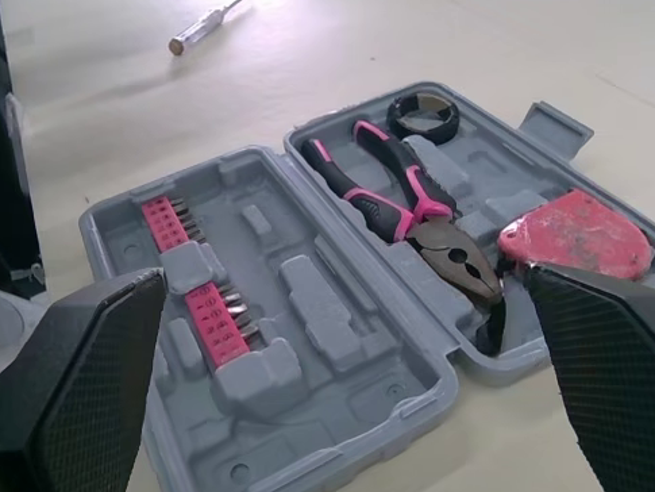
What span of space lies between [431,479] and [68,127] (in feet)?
1.217

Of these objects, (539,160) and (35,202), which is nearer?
(539,160)

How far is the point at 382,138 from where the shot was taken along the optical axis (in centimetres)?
32.8

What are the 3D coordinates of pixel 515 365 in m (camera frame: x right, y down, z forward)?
(0.075, 0.048, 0.218)

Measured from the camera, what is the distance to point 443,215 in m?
0.283

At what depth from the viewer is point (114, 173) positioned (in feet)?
1.193

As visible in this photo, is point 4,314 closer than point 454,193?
No

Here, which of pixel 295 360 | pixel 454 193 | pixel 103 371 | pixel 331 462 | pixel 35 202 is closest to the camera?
pixel 103 371

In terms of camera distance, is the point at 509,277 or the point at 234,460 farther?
the point at 509,277

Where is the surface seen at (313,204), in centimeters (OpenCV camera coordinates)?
(-0.7, -2.3, 29.2)

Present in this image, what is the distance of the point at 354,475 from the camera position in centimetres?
20.4

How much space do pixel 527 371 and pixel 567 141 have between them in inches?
5.51

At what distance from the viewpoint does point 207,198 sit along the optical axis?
31.9 centimetres

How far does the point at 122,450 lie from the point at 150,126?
36.6 cm

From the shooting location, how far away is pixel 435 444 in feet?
0.711

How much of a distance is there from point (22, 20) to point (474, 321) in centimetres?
61.6

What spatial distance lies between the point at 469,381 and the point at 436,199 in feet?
0.328

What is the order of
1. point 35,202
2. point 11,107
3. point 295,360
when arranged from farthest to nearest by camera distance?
1. point 11,107
2. point 35,202
3. point 295,360

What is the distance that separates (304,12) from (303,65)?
10.4 cm

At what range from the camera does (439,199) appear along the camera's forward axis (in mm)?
289

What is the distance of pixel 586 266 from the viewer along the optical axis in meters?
0.242

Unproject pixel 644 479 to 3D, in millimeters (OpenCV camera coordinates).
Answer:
(41, 30, 72)

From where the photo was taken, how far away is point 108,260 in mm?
281
